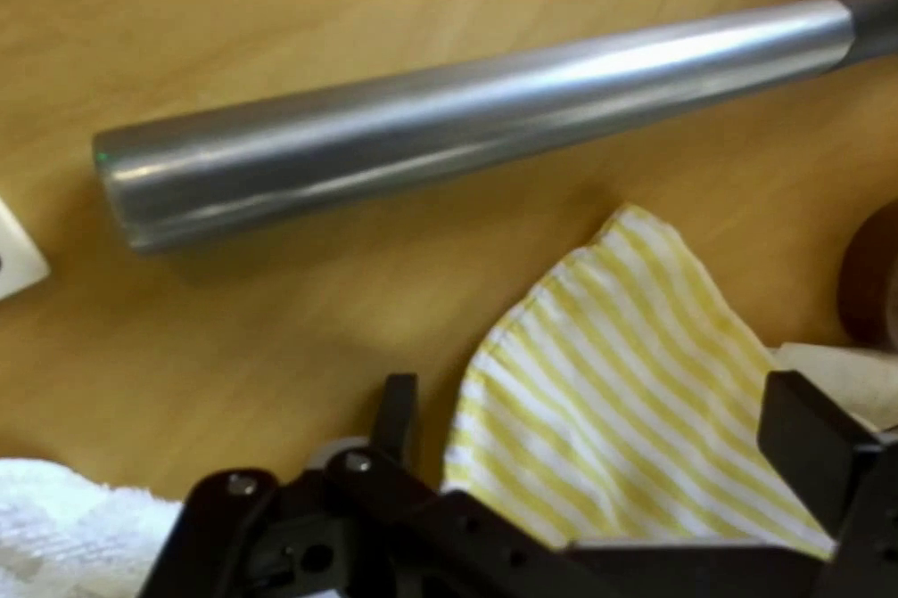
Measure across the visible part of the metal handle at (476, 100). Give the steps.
Real size: about 1.9 cm
Endpoints: (469, 63), (490, 164)
Apparent size = sqrt((490 - 469)^2 + (164 - 63)^2) = 103 px
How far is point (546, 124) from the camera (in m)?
0.123
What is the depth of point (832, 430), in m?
0.130
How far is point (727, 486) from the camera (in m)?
0.183
